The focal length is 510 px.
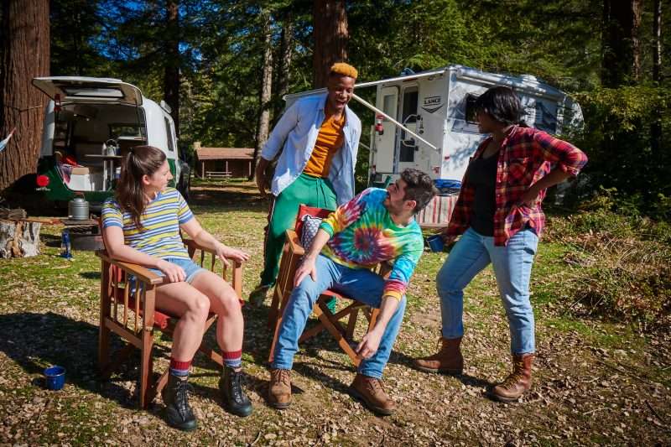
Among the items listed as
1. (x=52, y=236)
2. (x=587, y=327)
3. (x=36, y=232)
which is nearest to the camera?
(x=587, y=327)

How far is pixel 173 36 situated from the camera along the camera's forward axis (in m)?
12.2

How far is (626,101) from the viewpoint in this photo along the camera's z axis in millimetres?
8297

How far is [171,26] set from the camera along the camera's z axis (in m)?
12.2

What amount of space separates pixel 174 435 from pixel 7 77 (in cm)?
751

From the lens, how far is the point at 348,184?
150 inches

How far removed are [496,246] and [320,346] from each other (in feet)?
4.60

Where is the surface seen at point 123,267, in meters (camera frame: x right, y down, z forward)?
(-1.04, 0.22, 2.52)

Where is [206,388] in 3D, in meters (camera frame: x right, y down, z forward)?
(-0.71, 0.91, 2.83)

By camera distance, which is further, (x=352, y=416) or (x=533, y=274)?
(x=533, y=274)

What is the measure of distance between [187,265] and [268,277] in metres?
1.17

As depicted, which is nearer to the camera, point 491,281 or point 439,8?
point 491,281

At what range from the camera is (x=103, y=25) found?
45.7 ft

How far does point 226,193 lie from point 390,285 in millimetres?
12784

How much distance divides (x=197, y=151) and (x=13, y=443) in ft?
113

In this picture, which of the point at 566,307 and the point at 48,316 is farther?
the point at 566,307

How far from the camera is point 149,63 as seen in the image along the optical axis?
12594 mm

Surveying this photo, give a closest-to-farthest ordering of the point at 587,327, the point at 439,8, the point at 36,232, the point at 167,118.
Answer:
the point at 587,327
the point at 36,232
the point at 167,118
the point at 439,8

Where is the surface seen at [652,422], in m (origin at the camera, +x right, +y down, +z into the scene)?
(1.75, 1.10, 2.83)

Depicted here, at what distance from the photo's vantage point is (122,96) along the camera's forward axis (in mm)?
7230

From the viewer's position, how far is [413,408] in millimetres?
2867

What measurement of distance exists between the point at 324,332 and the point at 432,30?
34.8ft

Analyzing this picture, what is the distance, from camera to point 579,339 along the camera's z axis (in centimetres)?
400
